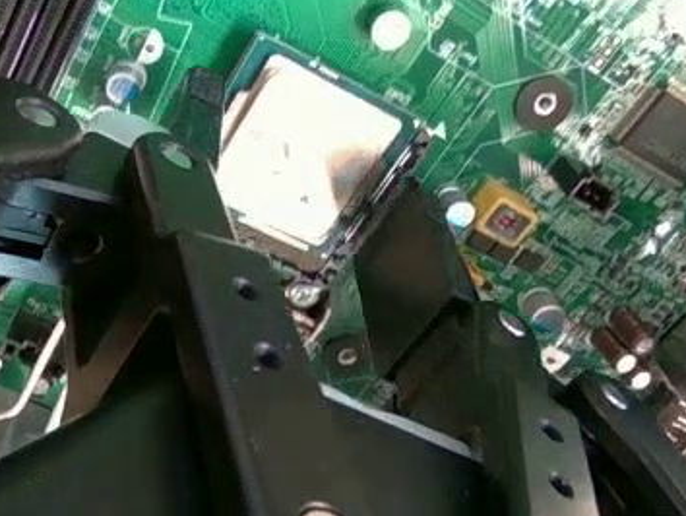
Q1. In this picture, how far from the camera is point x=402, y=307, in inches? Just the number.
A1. 5.4

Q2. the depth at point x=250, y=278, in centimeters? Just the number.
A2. 8.9

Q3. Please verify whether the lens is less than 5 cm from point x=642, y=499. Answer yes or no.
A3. No.

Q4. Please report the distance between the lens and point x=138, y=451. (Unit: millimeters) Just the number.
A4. 69

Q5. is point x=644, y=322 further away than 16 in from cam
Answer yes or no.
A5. No.

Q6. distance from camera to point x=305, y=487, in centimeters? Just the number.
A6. 6.8

